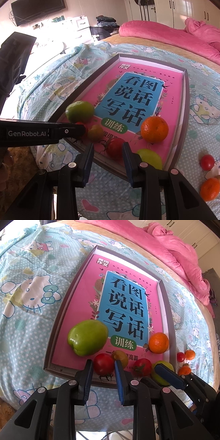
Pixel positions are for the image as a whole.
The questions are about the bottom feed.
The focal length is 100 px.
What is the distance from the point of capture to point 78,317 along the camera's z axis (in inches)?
6.01

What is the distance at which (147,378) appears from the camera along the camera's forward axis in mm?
111

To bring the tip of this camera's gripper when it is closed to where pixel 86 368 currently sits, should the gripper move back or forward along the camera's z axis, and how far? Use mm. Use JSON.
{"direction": "back", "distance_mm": 32}

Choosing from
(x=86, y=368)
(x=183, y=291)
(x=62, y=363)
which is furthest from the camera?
(x=183, y=291)

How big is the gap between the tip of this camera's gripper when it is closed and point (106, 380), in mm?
31

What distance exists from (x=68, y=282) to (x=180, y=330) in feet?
1.122

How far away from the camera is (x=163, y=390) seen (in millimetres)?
64

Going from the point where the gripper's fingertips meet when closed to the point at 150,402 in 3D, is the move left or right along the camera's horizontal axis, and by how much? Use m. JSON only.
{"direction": "right", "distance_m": 0.034}

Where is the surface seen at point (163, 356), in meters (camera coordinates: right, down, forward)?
(0.119, 0.058, 0.205)

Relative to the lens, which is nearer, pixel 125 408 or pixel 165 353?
pixel 125 408

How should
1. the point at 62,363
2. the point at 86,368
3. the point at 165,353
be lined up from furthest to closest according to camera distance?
the point at 165,353
the point at 62,363
the point at 86,368

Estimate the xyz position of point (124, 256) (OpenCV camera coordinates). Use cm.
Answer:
(4.4, -20.6, 23.9)

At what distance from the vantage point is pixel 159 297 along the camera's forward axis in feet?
0.890

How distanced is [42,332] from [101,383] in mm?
105

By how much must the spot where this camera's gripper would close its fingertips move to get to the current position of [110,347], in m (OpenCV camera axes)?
(0.007, -0.015, 0.031)

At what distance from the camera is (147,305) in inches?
9.26

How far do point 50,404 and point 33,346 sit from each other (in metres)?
0.085

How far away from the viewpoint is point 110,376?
141 millimetres

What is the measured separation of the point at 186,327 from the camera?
0.328 metres

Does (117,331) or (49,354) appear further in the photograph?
(117,331)

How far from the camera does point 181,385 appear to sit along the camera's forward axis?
10.9cm

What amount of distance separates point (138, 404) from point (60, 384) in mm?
109

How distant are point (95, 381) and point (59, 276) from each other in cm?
19.1

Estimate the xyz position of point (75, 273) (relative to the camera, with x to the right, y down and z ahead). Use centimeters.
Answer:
(-6.7, -11.1, 17.6)

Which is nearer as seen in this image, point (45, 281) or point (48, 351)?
point (48, 351)

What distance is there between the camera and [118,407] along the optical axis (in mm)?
134

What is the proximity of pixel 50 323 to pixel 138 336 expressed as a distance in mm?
151
